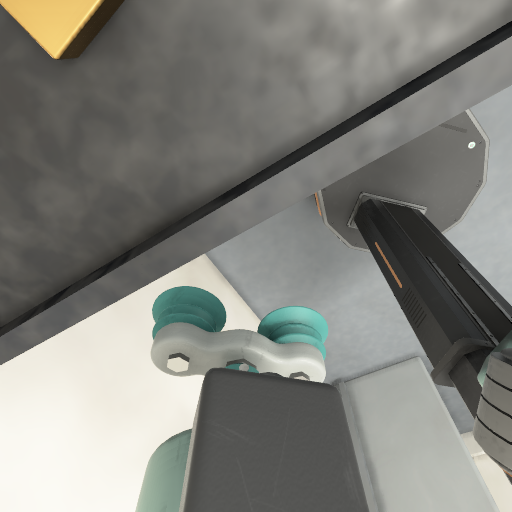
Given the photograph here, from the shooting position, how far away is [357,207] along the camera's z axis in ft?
3.763

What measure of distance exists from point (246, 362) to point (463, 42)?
0.373 metres

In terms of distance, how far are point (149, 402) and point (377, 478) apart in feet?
4.324

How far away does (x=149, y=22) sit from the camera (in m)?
0.312

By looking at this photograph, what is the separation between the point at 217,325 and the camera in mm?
148

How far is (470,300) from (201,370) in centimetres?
74.7

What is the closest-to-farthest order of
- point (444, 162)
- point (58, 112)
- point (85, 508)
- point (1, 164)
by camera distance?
point (58, 112) < point (1, 164) < point (85, 508) < point (444, 162)

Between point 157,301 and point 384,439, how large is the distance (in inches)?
76.35

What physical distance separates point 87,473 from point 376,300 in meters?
1.449

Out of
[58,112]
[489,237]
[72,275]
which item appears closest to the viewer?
[58,112]

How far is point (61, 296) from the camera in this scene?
462 millimetres

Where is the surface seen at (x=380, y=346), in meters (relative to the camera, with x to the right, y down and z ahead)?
(0.715, 0.520, 1.908)

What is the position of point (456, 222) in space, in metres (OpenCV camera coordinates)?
(0.719, -0.120, 1.191)

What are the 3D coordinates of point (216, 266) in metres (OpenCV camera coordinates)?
(-0.191, 0.051, 1.606)

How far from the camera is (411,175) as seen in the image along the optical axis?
109.6cm

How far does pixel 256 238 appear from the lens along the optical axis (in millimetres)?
1521

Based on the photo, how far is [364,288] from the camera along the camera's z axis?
1678 millimetres

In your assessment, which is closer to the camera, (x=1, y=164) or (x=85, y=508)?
(x=1, y=164)

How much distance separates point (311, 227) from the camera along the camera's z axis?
4.887 ft

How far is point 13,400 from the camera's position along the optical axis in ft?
1.938

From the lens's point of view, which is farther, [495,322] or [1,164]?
[495,322]

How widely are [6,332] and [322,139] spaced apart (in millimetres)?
508

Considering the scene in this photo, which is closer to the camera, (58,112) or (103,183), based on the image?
(58,112)
